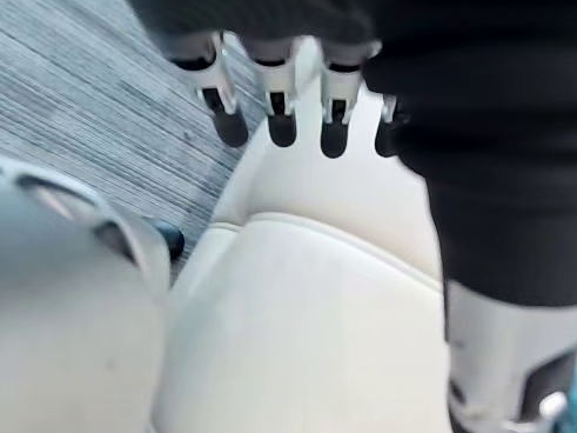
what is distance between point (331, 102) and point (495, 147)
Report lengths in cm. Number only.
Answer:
13.1
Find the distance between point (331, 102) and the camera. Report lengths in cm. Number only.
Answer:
16.9
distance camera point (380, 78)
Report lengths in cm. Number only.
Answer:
5.6
